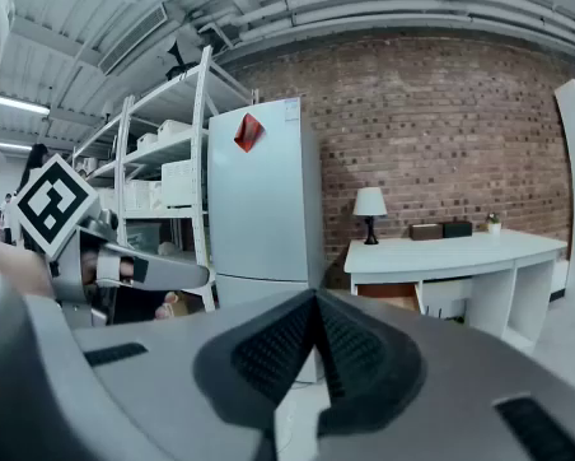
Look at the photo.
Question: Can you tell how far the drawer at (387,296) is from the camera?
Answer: 0.89 m.

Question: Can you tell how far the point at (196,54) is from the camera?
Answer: 1.38 m.

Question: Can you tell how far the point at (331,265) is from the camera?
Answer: 1.44 m.

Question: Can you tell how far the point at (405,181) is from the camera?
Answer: 1.15 m.

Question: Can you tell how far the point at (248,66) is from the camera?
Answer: 1.43 m.

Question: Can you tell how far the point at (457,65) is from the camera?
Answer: 0.80 m.

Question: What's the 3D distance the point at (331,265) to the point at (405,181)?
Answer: 0.82 m.

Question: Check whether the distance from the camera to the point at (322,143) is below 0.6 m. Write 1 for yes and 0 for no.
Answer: 0

